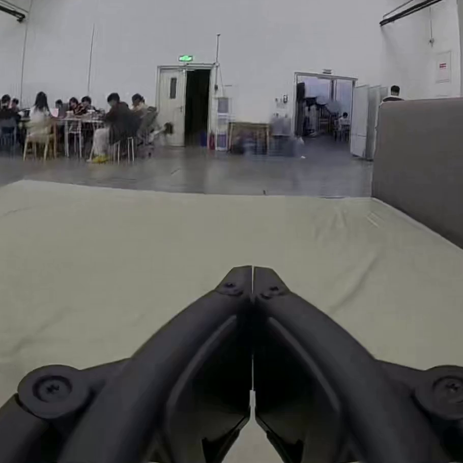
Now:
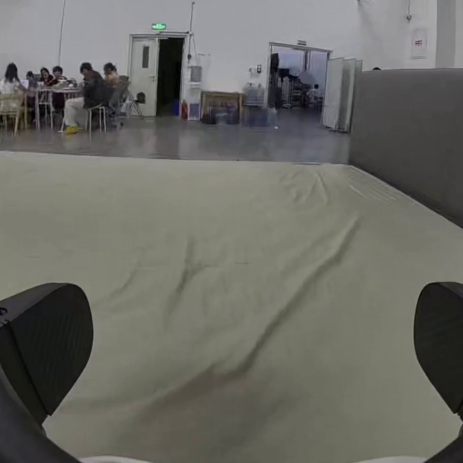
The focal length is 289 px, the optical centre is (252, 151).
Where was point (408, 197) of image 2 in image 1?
[429, 229]
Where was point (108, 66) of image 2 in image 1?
[136, 97]
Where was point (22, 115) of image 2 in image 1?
[51, 143]
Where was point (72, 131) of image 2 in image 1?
[100, 160]
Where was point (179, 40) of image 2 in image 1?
[206, 71]
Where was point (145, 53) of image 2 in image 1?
[172, 85]
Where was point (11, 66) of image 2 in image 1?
[41, 95]
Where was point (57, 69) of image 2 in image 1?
[86, 99]
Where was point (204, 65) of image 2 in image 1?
[231, 96]
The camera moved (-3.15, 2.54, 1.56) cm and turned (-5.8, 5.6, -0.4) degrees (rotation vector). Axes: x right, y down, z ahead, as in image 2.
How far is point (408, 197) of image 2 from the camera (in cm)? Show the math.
Match in image 1: (429, 229)
Lens distortion: too large to triangulate
Estimated depth ~ 102.7 cm
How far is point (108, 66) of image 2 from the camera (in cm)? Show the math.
Match in image 1: (136, 97)
Lens distortion: too large to triangulate
Estimated depth ~ 536.6 cm
